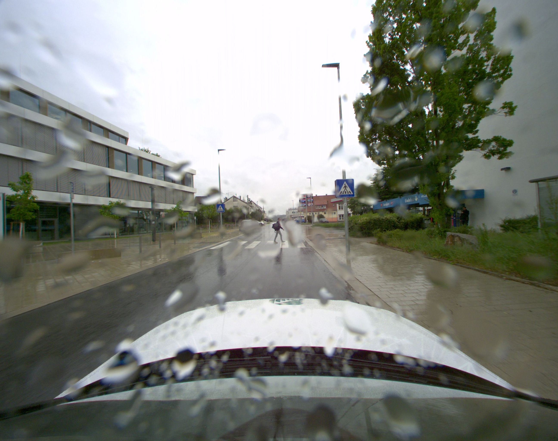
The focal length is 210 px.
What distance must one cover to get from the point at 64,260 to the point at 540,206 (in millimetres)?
15731

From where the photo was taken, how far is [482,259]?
5279 millimetres

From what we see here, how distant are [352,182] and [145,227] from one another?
48.6 meters

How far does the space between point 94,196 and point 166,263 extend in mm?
29489

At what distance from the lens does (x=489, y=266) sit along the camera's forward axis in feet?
16.7

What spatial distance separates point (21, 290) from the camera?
500cm

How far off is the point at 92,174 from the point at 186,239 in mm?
20457

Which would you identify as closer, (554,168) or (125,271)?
(125,271)

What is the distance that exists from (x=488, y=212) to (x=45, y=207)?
42.3 metres

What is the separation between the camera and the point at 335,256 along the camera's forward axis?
27.7ft

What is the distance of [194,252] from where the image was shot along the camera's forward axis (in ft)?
34.5

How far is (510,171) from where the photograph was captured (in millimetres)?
12188

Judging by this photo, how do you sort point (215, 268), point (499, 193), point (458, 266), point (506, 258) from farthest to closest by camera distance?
1. point (215, 268)
2. point (499, 193)
3. point (458, 266)
4. point (506, 258)

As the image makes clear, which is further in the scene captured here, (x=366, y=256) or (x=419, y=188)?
(x=419, y=188)

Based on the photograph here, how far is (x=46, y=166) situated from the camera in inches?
927

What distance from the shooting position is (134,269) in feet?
22.7

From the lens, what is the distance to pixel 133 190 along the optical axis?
33.6 m

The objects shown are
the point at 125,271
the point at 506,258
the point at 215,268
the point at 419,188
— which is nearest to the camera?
the point at 506,258

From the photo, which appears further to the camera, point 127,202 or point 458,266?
point 127,202

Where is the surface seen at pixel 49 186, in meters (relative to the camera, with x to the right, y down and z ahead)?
(-26.56, -3.67, 23.74)

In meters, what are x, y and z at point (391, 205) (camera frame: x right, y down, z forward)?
(14.27, -1.78, 27.46)

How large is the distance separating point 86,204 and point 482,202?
4147 centimetres

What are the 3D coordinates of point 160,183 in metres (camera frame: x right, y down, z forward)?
(-22.53, -6.42, 38.37)
